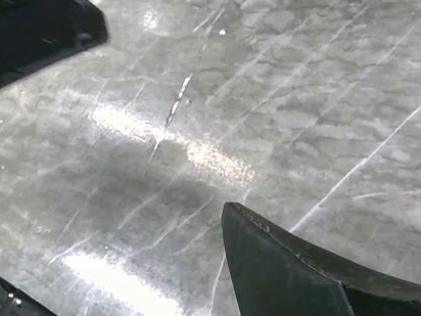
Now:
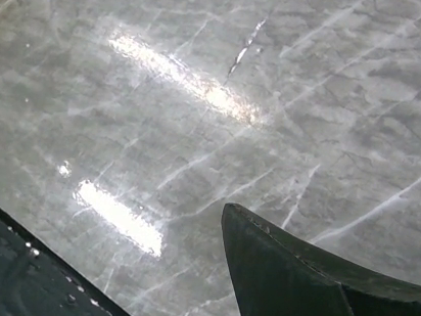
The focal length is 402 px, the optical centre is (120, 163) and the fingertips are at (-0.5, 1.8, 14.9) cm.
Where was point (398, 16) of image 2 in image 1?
[292, 62]
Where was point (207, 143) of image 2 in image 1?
[156, 183]
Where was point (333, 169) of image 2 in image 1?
[262, 191]
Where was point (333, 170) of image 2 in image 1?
[262, 192]
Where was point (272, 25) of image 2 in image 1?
[196, 80]
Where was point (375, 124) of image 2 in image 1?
[289, 149]
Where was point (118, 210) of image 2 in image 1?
[87, 252]
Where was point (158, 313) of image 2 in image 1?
out of view
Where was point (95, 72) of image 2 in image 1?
[58, 136]
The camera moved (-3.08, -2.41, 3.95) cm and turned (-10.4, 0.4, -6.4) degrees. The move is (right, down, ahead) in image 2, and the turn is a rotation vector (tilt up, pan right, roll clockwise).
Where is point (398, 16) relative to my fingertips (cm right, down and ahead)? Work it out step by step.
In image 1: (292, 62)
Lens distortion: small
Without the rotation = (292, 62) rotated by (10.4, -0.4, 6.4) degrees = (314, 2)
Disparity in x = 314 - 398 = -84 px
Pixels from centre = 314 - 120 = 194 px
Depth = (focal length * move right - pixels from centre * move ahead) / disparity = (402 * (-3.08) - 194 * 3.95) / (-84) = (-1238.16 - 766.3) / (-84) = -2004.46 / (-84) = 23.9 cm
Right of the camera: about 16.7 cm
Down from the camera: about -8.9 cm
Offset = (right, down, depth) - fingertips = (16.7, -8.9, 23.9) - (-0.5, 1.8, 14.9) = (17.2, -10.7, 9.0) cm
Would the fingertips close on that exact spot? no
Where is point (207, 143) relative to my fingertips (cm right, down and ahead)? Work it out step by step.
In image 1: (156, 183)
Lens distortion: small
Without the rotation = (156, 183) rotated by (10.4, -0.4, 6.4) degrees = (155, 114)
Disparity in x = 155 - 207 = -52 px
Pixels from centre = 155 - 120 = 35 px
Depth = (focal length * move right - pixels from centre * move ahead) / disparity = (402 * (-3.08) - 35 * 3.95) / (-52) = (-1238.16 - 138.25) / (-52) = -1376.41 / (-52) = 26.5 cm
Right of the camera = (x - centre x) * depth / focal length = (207 - 120) * 26.5 / 402 = 5.7 cm
Down from the camera = (y - centre y) * depth / focal length = (143 - 163) * 26.5 / 402 = -1.3 cm
Offset = (right, down, depth) - fingertips = (5.7, -1.3, 26.5) - (-0.5, 1.8, 14.9) = (6.2, -3.1, 11.6) cm
Would the fingertips close on that exact spot? no
